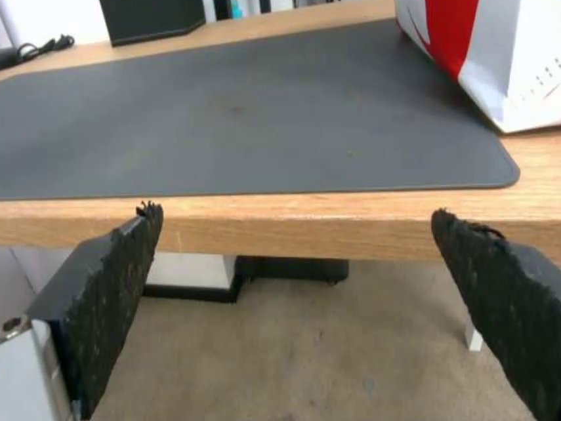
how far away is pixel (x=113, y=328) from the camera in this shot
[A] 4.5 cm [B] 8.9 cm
[B]

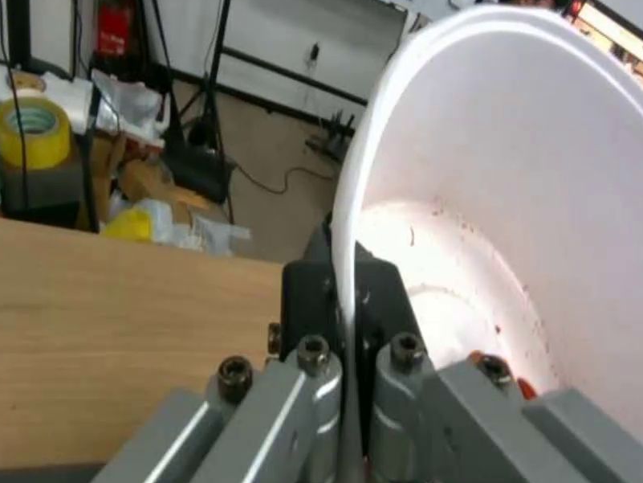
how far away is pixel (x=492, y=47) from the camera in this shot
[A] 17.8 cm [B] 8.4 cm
[A]

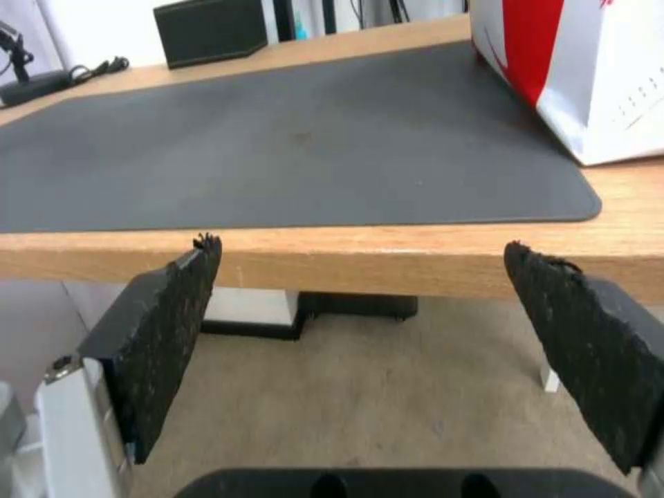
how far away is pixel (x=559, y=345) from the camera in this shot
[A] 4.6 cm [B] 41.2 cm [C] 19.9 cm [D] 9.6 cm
[D]

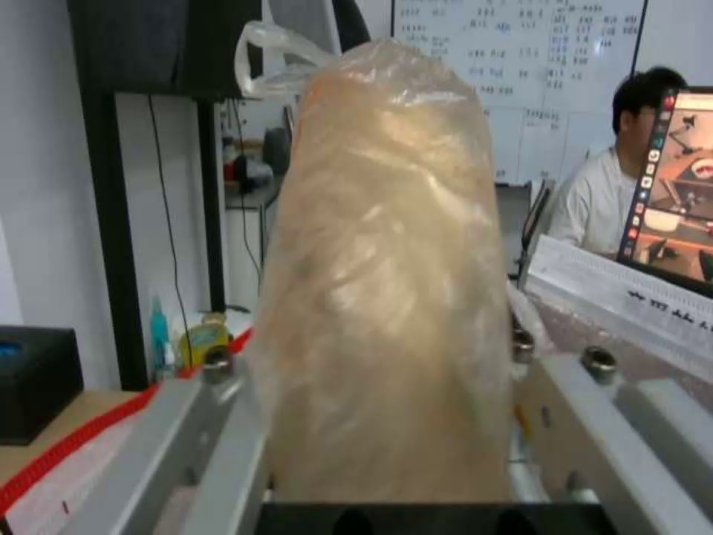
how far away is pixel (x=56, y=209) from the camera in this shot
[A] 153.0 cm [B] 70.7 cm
[B]

